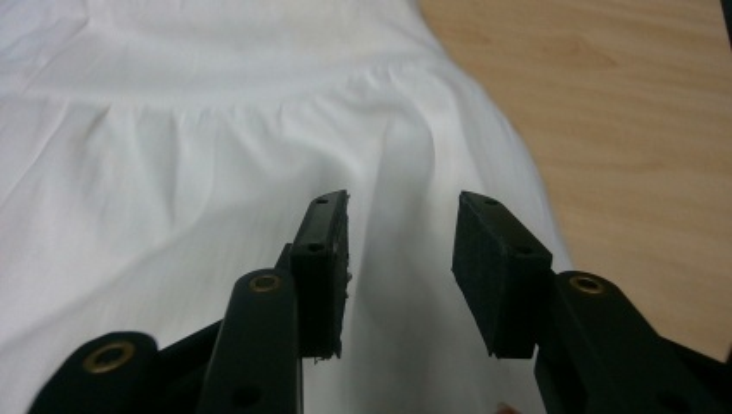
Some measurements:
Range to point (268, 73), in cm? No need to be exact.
19
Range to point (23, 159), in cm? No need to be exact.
16
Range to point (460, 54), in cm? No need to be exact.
20
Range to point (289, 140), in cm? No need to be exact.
17
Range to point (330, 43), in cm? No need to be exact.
20
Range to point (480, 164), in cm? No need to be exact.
16
